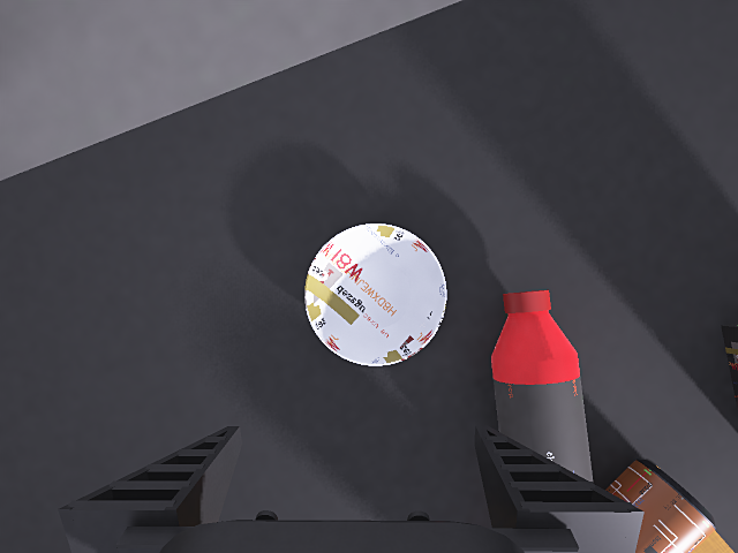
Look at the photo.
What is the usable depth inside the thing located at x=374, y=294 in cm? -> 2.7
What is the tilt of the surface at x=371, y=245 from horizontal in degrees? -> 36
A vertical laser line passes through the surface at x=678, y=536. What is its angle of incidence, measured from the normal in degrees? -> 3
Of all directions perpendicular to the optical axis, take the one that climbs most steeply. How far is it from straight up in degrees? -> 85
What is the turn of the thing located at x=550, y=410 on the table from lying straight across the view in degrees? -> 84
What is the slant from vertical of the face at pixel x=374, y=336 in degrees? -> 59
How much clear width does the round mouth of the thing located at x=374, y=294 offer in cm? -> 9.8
